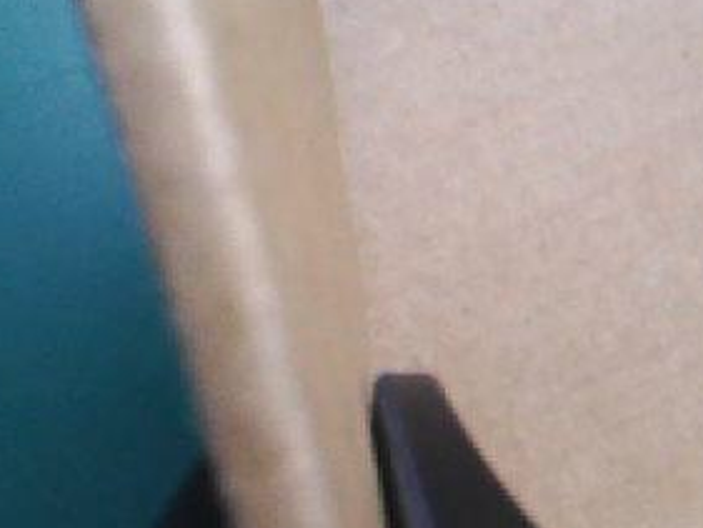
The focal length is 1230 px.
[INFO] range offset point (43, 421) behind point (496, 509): 180 millimetres
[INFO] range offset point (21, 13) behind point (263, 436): 195 millimetres
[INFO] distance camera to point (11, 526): 273 millimetres
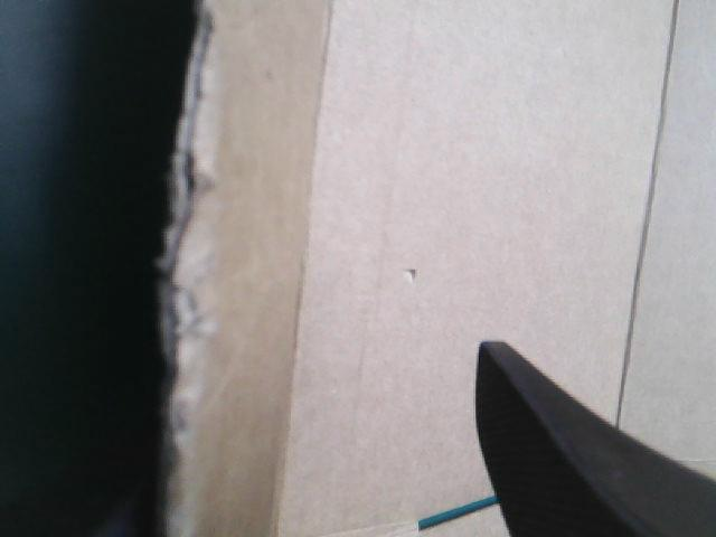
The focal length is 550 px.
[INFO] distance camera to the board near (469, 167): 207 millimetres
